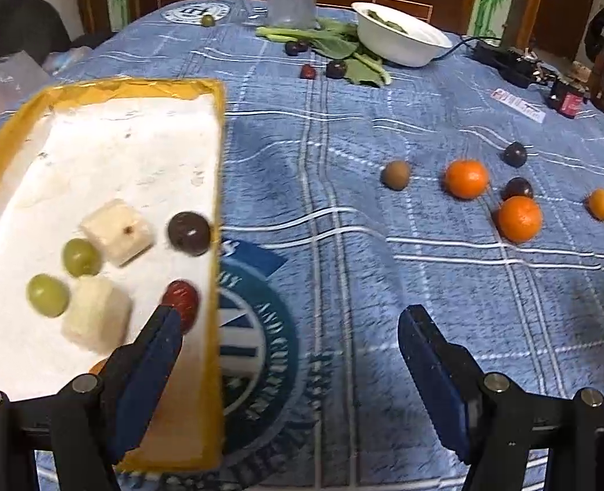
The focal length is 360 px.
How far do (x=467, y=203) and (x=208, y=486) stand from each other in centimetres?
26.2

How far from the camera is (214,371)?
0.140 metres

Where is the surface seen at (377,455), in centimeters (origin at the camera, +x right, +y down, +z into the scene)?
(3.3, 9.3, 13.6)

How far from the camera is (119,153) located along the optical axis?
0.264m

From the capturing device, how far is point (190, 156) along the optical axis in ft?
0.883

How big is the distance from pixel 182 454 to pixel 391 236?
18.3 cm

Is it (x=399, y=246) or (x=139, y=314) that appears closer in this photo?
(x=139, y=314)

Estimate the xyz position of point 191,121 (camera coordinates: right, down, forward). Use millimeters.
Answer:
(-100, -111, 299)

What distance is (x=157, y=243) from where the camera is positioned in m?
0.212

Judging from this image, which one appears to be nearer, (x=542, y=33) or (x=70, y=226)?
(x=70, y=226)

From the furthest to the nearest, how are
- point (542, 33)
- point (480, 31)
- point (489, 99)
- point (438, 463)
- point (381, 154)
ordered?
point (542, 33) → point (480, 31) → point (489, 99) → point (381, 154) → point (438, 463)

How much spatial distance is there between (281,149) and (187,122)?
0.109m

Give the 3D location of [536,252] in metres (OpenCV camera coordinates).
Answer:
(0.185, 0.009, 0.237)

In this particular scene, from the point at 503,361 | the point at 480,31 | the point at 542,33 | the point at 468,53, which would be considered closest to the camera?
the point at 503,361

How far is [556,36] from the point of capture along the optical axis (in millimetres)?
3027

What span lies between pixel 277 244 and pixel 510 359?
6.37 inches

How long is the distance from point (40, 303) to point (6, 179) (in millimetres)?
137

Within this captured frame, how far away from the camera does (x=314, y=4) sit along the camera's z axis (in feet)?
1.478

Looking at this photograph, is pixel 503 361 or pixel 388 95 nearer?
pixel 503 361

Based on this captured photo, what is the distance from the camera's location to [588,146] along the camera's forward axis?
37.0 centimetres

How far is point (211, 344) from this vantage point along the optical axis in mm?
147

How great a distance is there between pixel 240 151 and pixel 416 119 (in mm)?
180

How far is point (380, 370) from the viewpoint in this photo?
6.37 inches
